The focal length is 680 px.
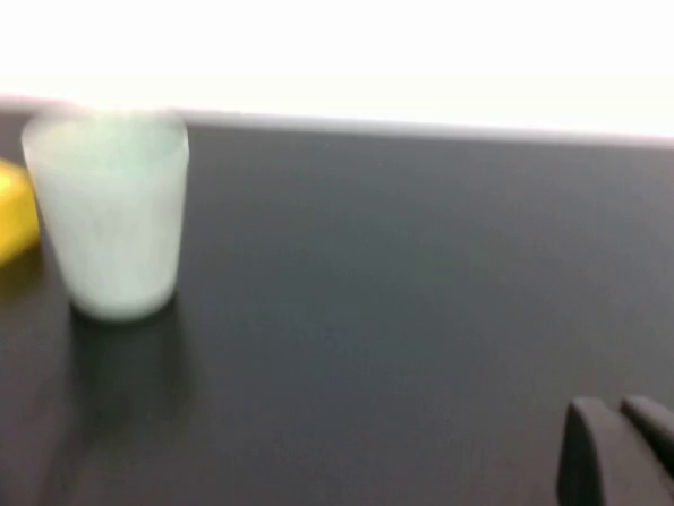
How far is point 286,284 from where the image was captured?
41.5 centimetres

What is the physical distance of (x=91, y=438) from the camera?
307 mm

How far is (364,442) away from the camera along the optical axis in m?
0.323

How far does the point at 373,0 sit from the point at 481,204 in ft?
0.657

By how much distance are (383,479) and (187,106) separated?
41.9cm

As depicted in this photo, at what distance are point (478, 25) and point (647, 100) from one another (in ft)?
0.607

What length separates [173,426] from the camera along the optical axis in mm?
318

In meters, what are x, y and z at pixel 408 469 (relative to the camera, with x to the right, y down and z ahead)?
(0.033, 0.099, 0.313)

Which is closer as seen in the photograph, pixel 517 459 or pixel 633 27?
pixel 517 459

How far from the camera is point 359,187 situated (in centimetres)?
52.5

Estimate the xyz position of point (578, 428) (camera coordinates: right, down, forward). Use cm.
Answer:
(3.7, 2.7, 10.6)

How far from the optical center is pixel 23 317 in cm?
36.7

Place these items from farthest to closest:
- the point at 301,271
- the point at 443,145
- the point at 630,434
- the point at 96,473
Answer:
the point at 443,145 → the point at 301,271 → the point at 96,473 → the point at 630,434

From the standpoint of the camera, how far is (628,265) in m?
0.475

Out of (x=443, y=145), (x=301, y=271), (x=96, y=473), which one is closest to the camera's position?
(x=96, y=473)

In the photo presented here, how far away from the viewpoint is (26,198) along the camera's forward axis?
41.6cm

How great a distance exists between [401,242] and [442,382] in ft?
0.429

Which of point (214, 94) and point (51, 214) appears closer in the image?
point (51, 214)

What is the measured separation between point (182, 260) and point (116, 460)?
5.99 inches

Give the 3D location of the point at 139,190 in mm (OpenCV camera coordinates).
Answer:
(-95, -30, 332)

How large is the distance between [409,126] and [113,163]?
12.10 inches

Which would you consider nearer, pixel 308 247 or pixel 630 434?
pixel 630 434

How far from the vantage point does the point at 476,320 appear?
407 millimetres
